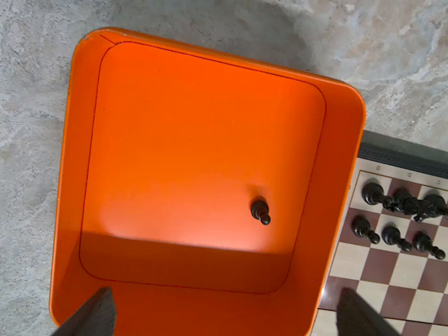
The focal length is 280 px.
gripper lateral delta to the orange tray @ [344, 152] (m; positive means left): -0.087
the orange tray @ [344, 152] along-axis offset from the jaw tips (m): 0.111
